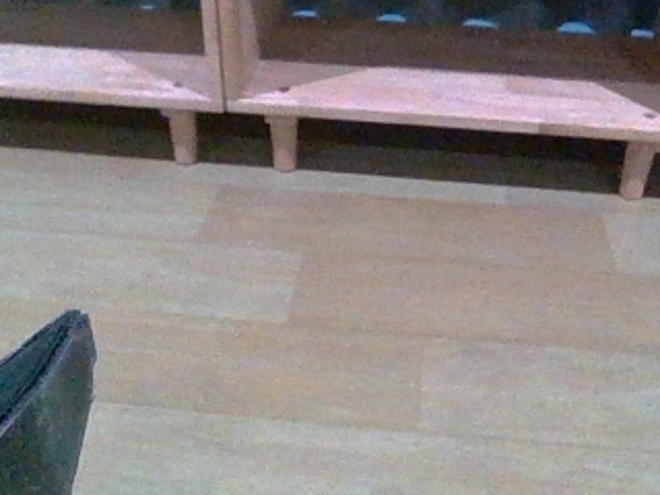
(1) Am I right that the point at <44, 359> is closer to the camera than the point at <603, 118>, or not? True or false?
Solution: True.
(2) what depth is the point at <543, 359> at
Measure in cm.
Solution: About 84.6 cm.
(3) which one is more distant the point at <293, 116> or the point at <108, 454>
Solution: The point at <293, 116>.
(4) Would you say the point at <413, 240> or the point at <267, 368> is farther from the camera?
Solution: The point at <413, 240>.
(5) what is distance between the point at <108, 454> and the point at <293, 116>
Measure in cm.
Solution: About 51.1 cm.
